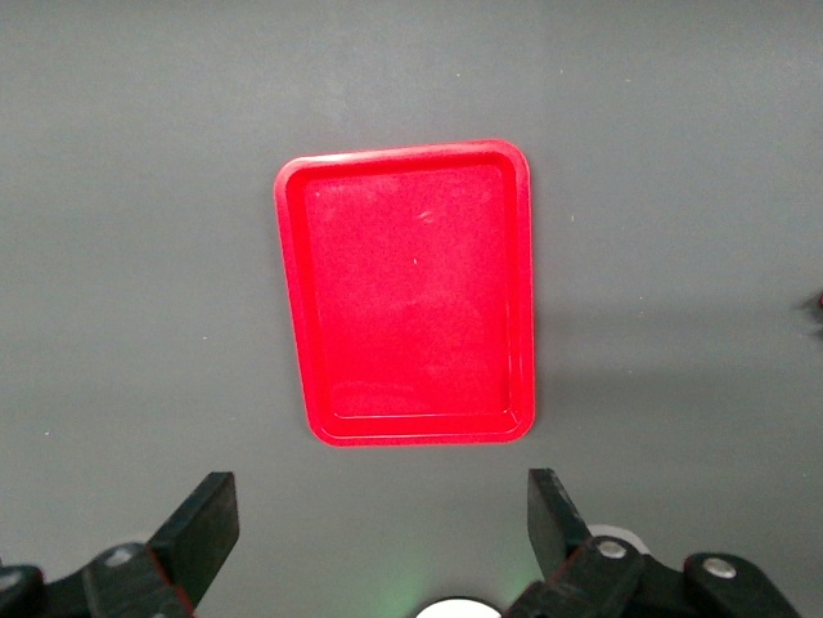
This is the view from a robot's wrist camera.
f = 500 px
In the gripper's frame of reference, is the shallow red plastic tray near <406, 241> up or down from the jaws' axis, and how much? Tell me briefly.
Go 10.8 cm up.

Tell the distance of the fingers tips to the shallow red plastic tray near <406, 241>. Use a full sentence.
The shallow red plastic tray near <406, 241> is located 41.0 cm from the end effector's fingertips.

